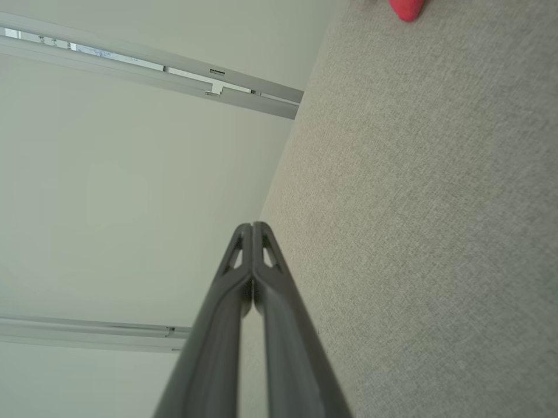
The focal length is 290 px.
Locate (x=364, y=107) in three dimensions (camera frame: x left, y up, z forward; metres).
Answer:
(-0.073, 0.088, 0.257)

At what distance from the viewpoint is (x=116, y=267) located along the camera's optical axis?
927 millimetres

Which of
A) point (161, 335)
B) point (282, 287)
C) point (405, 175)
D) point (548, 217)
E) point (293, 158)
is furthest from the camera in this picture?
point (161, 335)

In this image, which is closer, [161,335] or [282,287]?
[282,287]

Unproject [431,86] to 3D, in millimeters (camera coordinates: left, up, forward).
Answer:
(-98, 79, 195)

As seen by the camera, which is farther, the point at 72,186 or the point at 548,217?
the point at 72,186

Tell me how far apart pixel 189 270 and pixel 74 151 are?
0.535 metres

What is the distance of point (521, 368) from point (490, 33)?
0.169 meters

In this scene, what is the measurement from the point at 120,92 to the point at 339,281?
2.223 ft

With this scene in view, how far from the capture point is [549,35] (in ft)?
0.448

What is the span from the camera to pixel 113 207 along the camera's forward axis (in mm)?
802

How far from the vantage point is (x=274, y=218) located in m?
0.441

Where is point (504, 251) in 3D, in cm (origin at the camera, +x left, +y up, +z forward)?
(-10.7, -2.0, 14.7)

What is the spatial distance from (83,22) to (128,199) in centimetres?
44.8

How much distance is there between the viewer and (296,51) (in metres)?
0.677

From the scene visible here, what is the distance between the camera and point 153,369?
1026 mm

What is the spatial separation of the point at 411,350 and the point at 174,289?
1.003 meters

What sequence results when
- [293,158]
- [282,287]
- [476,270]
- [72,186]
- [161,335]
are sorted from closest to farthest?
[282,287] < [476,270] < [293,158] < [72,186] < [161,335]

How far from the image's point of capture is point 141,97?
663 millimetres

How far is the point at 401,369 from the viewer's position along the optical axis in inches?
7.48

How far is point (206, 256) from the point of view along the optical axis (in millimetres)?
983

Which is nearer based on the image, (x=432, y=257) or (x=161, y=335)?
(x=432, y=257)

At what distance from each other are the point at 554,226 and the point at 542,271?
0.020 meters
